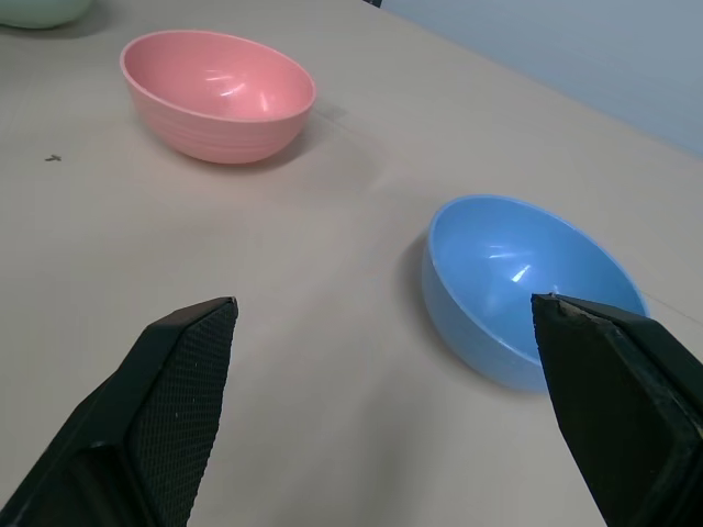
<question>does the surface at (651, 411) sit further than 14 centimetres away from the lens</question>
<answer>No</answer>
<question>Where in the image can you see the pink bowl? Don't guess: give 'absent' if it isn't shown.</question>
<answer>(218, 96)</answer>
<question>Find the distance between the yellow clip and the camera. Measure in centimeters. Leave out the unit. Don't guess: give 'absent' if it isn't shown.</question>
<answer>absent</answer>
